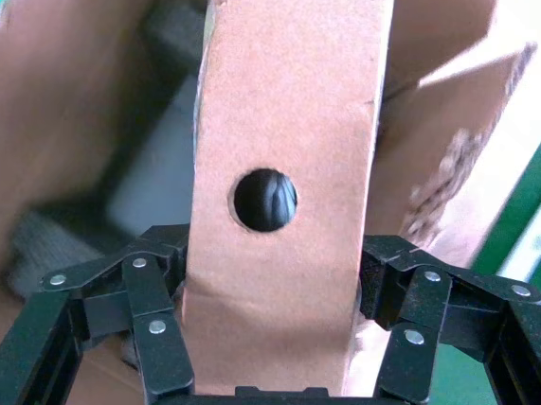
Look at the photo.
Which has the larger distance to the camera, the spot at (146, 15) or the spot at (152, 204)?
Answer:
The farther one is the spot at (152, 204).
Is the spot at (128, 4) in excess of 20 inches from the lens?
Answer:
no
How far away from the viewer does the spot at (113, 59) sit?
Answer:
Somewhere near 16 inches.
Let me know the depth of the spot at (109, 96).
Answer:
I'd estimate 17 inches.
